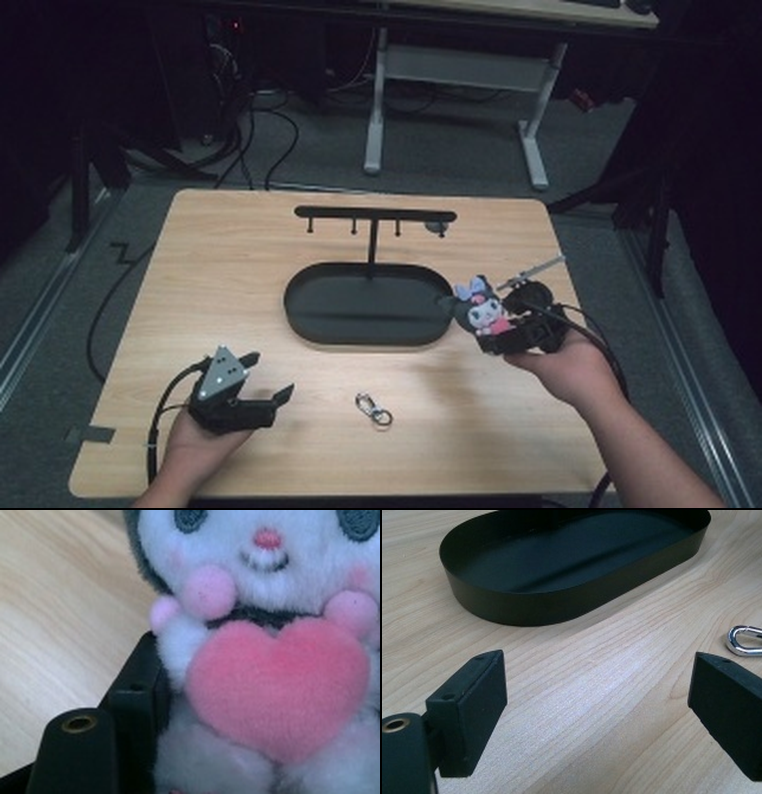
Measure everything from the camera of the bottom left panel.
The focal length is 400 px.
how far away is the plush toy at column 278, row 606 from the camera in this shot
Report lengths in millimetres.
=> 69 mm or so.
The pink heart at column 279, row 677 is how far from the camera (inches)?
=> Close to 2.4 in.
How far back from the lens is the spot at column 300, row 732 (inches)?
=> I'd say 2.4 in.
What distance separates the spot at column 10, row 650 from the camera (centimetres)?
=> It's 23.9 cm away.
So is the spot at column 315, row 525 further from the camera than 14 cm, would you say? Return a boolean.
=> false
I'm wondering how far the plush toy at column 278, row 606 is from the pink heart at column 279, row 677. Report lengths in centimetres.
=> The distance is about 1.4 cm.
